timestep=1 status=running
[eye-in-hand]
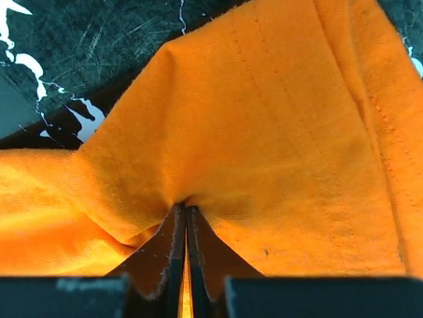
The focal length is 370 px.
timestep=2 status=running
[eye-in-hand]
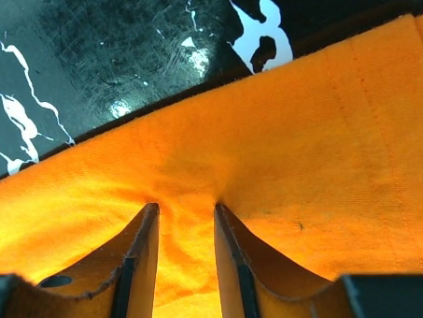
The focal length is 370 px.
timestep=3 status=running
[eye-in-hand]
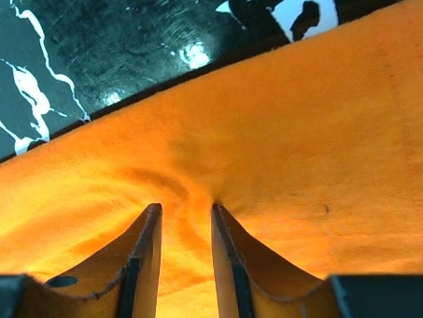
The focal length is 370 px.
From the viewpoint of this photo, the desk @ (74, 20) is 4.7in away.
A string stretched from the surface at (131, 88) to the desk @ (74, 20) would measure 1.1in.
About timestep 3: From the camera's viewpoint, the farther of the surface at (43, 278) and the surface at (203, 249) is the surface at (43, 278).
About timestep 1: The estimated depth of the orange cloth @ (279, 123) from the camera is 4.4in.
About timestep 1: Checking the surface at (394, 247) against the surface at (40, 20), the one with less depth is the surface at (40, 20).
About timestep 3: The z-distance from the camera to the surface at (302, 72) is 4.3in.
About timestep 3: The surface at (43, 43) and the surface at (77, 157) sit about 1.9in from each other.
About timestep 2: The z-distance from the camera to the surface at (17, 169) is 6.8in.
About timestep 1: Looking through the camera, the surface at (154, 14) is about 4.2in away.
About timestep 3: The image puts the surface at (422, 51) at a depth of 3.9in.
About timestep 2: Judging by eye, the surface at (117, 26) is 4.6in from the camera.
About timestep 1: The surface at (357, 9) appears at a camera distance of 3.8in.
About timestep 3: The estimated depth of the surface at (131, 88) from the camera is 5.2in.
